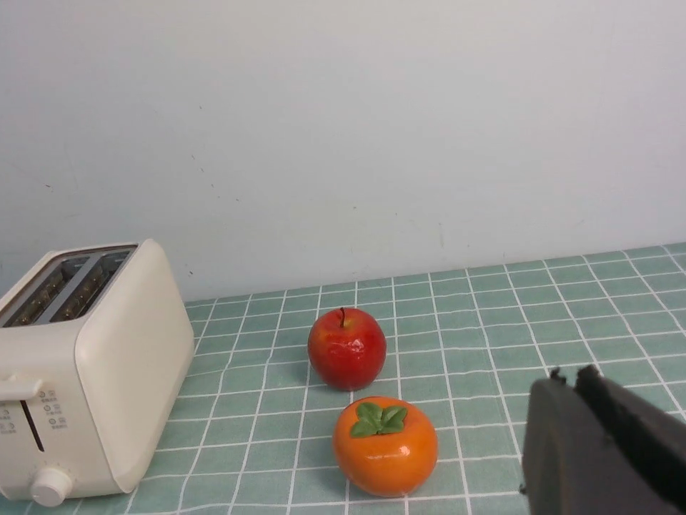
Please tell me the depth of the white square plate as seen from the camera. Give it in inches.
Not in the image
Any bread machine in view?
Yep
